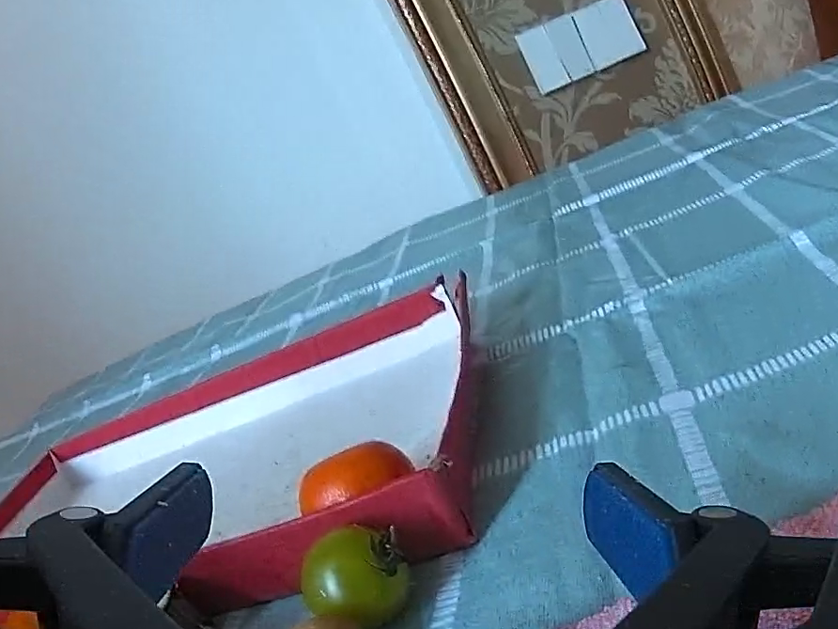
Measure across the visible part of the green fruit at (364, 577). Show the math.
True span: about 3.4 cm
Edges: (301, 568), (409, 584)
Apparent span = sqrt((409 - 301)^2 + (584 - 568)^2) = 109 px
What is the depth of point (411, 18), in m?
0.854
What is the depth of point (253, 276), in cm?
101.7
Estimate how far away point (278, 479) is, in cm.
34.1
